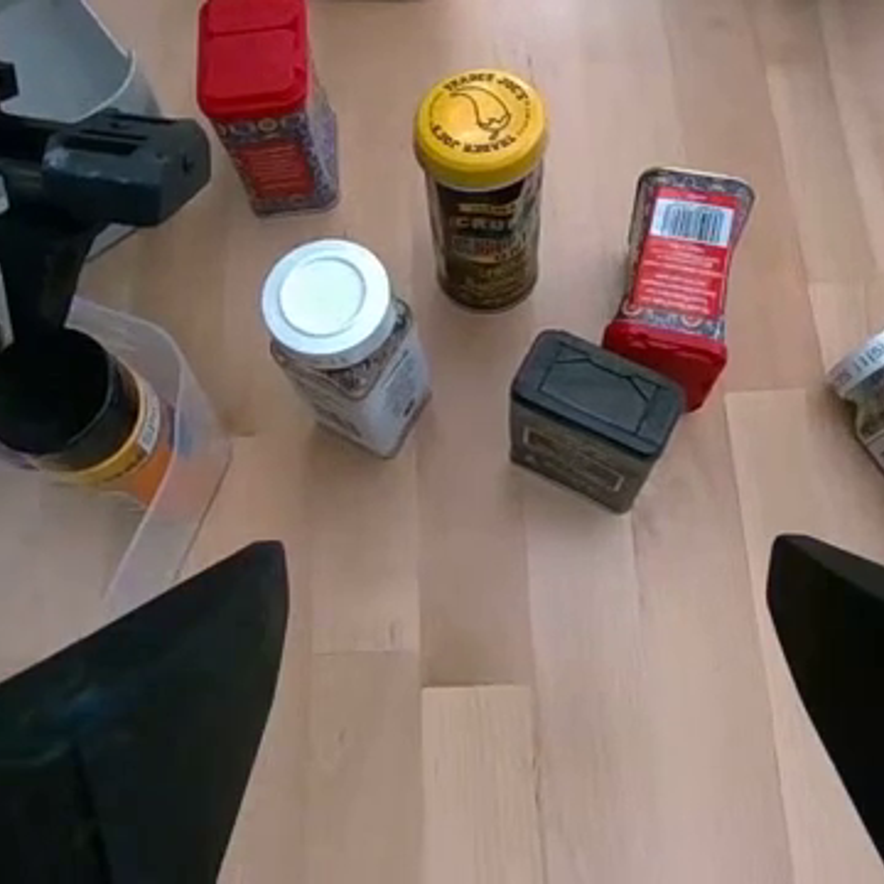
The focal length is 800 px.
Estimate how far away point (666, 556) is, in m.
0.34
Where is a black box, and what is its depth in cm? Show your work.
Position in the image: (595, 406)
Edges: (515, 383), (661, 454)
Size in the image = sqrt((661 - 515)^2 + (454 - 383)^2) = 162 px
Actual size ≈ 5.6 cm
Distance = focal length * actual size / size in the image = 800 * 5.6 / 162 = 27.7 cm
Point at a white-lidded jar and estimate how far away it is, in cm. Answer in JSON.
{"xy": [340, 322], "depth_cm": 27.0}
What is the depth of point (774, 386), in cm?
36.3
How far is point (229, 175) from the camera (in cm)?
42.2
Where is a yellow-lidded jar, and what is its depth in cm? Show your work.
Position in the image: (482, 109)
Edges: (428, 190), (538, 190)
Size in the image = 538 - 428 = 110 px
Actual size ≈ 4.2 cm
Distance = focal length * actual size / size in the image = 800 * 4.2 / 110 = 30.5 cm
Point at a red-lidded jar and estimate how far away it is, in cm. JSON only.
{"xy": [259, 87], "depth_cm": 33.6}
